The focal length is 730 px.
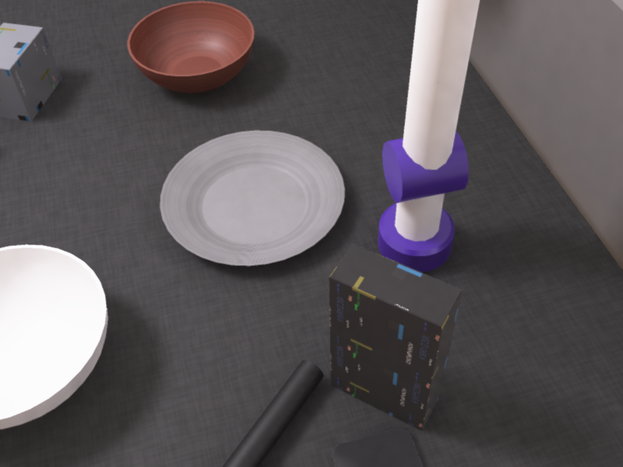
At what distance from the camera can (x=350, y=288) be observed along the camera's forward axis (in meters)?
0.546

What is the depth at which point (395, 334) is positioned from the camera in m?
0.558

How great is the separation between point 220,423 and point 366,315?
19.1cm

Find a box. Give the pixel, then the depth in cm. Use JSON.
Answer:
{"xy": [25, 71], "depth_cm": 90.0}

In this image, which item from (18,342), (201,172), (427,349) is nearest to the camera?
(427,349)

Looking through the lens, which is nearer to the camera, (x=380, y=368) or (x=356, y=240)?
(x=380, y=368)

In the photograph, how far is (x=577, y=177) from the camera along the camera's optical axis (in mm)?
835

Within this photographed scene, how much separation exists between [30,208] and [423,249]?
1.464ft

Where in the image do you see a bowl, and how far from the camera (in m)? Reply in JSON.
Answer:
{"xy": [191, 45], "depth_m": 1.009}

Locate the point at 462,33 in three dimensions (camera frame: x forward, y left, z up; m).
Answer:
(0.550, -0.113, 0.151)

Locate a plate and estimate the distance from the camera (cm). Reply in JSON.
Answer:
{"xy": [252, 198], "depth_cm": 83.0}

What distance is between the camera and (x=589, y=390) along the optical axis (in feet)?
2.193

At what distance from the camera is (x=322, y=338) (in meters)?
0.712

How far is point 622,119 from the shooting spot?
72.8 centimetres

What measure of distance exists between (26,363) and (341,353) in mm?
307

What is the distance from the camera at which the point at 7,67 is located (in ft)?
2.858

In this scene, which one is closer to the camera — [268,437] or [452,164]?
[268,437]

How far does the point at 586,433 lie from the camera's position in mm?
642

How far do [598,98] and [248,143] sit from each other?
390mm

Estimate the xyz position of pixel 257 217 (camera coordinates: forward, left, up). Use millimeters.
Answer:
(810, 60, 18)
